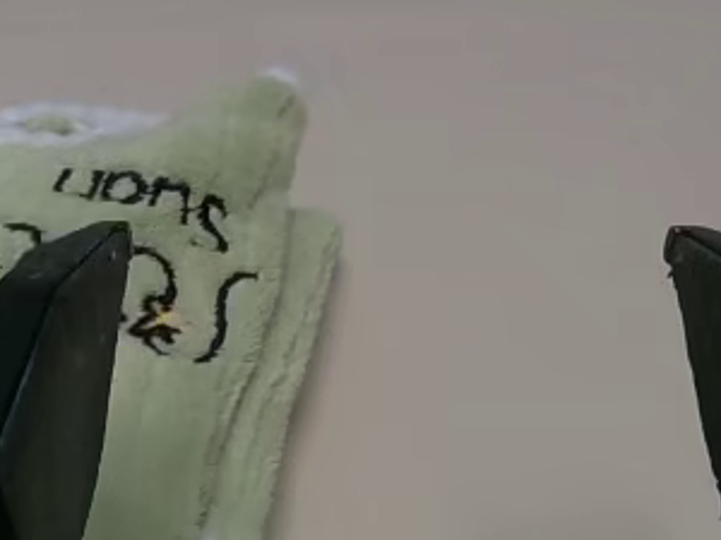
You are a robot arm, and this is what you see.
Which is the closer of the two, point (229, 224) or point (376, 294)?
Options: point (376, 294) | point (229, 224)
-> point (229, 224)
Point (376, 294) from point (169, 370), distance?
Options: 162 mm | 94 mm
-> 94 mm
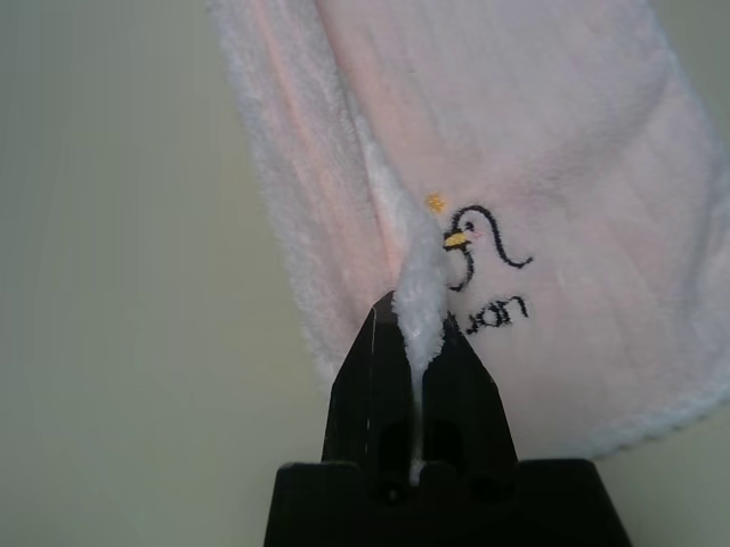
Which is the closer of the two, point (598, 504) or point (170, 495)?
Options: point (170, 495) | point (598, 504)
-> point (598, 504)
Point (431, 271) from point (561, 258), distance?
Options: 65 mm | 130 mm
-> 65 mm
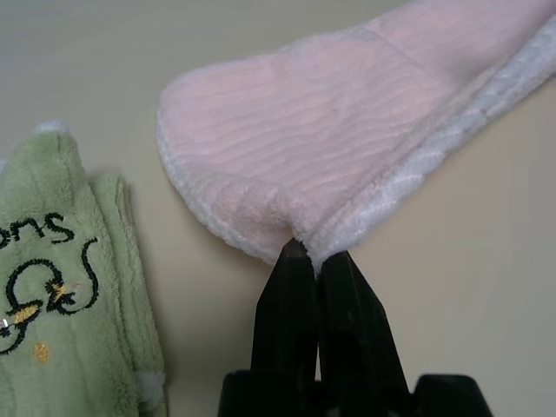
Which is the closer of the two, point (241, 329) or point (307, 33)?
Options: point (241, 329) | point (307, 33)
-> point (241, 329)
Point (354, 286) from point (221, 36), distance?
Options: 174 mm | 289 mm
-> 289 mm
